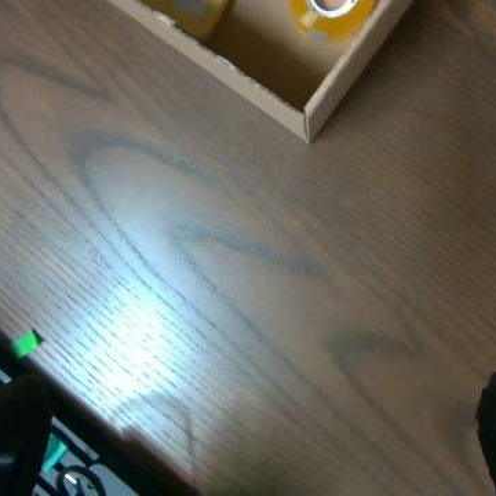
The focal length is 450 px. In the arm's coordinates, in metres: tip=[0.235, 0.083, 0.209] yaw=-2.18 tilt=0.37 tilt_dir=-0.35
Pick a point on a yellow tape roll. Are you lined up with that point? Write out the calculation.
Yellow tape roll: pixel (331, 25)
Going straight down, the gripper lands at: (291, 272)
Offset right in the picture: about 0.025 m
Offset up in the picture: about 0.159 m
Picture right, in the arm's axes = (cos(yaw), sin(yaw)) = (cos(-2.18), sin(-2.18)) = (-0.572, -0.820)
Picture up, in the arm's axes = (-sin(yaw), cos(yaw)) = (0.820, -0.572)
Move = offset right * picture right + offset up * picture up = 0.025 * (-0.572, -0.820) + 0.159 * (0.820, -0.572) = (0.116, -0.111) m
Target = tip + move = (0.235, 0.083) + (0.116, -0.111) = (0.351, -0.028) m
Distance to move = sqrt(0.116^2 + (-0.111)^2) = 0.161 m
Lined up (within 0.02 m)? 0.161 >= 0.02, so no
